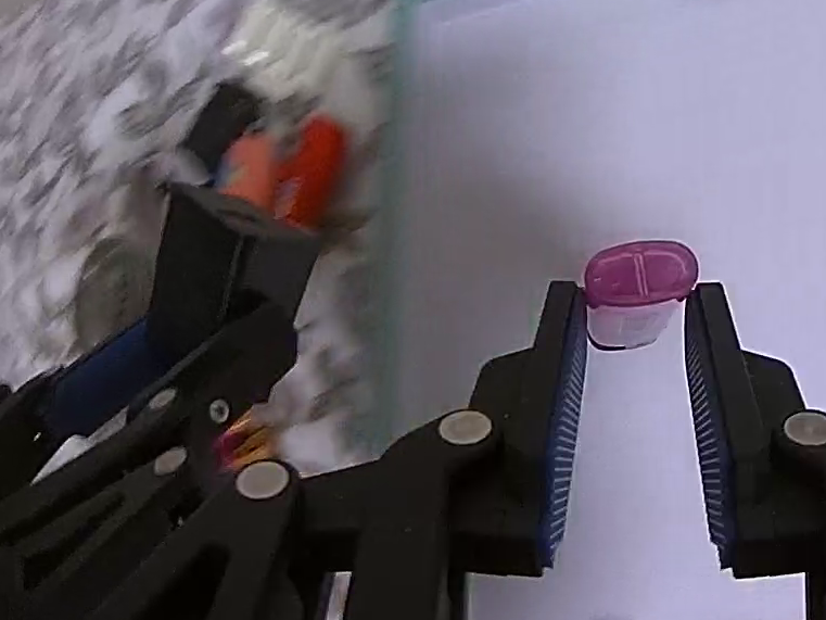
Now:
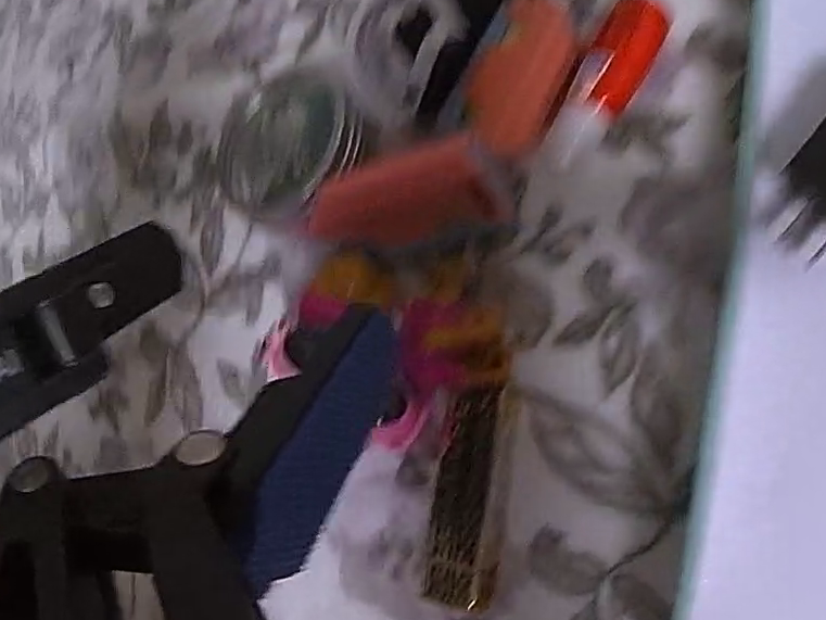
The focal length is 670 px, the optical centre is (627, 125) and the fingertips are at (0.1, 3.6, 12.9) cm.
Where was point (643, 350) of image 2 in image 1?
[365, 415]
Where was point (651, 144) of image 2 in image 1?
[348, 242]
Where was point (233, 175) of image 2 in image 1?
[89, 336]
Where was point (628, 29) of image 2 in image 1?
[312, 149]
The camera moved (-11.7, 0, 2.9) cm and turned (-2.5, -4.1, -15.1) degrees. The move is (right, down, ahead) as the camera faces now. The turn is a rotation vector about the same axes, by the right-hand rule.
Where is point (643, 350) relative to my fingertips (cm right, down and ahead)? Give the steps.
Same point in image 1: (365, 415)
Lens distortion: too large to triangulate
Depth ≈ 21.5 cm
Right of the camera ≈ 0.5 cm
Down from the camera ≈ 7.5 cm
Offset = (right, down, depth) − fingertips = (0.5, 7.5, 21.5) − (0.1, 3.6, 12.9) = (0.4, 3.9, 8.6) cm
Between the fingers? no
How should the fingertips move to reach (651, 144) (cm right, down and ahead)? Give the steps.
Same point in image 1: (348, 242)
Lens distortion: too large to triangulate
Depth ≈ 24.9 cm
Right of the camera = (x − centre x) × depth ÷ focal length = (651 − 627) × 24.9 ÷ 670 = 0.9 cm
Down from the camera = (y − centre y) × depth ÷ focal length = (144 − 125) × 24.9 ÷ 670 = 0.7 cm
Offset = (right, down, depth) − fingertips = (0.9, 0.7, 24.9) − (0.1, 3.6, 12.9) = (0.8, -2.9, 12.0) cm
Between the fingers? no
